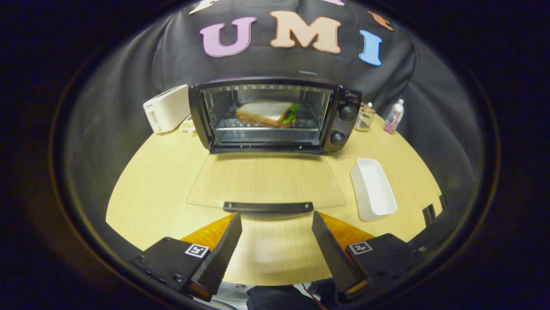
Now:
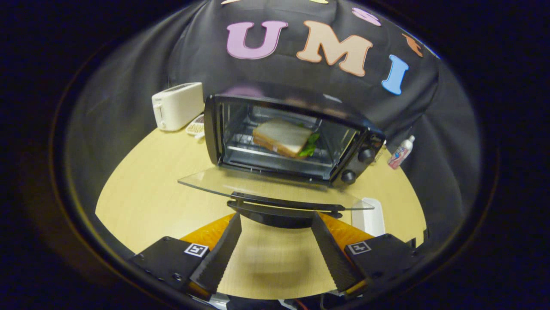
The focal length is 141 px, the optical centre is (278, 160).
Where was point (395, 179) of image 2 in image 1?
[394, 144]
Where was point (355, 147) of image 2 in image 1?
[334, 106]
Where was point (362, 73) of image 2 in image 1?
[337, 50]
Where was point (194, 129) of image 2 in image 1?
[187, 125]
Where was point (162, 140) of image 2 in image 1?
[159, 142]
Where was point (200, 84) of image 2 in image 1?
[186, 86]
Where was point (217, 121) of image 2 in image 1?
[201, 107]
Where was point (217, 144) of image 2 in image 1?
[205, 129]
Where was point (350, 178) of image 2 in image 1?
[339, 138]
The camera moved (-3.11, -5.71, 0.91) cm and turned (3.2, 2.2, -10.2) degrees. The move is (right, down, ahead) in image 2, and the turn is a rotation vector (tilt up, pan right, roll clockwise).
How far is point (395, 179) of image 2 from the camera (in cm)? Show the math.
In image 1: (394, 144)
Lens distortion: too large to triangulate
Depth ≈ 44.3 cm
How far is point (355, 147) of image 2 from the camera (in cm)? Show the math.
In image 1: (334, 106)
Lens distortion: too large to triangulate
Depth ≈ 24.7 cm
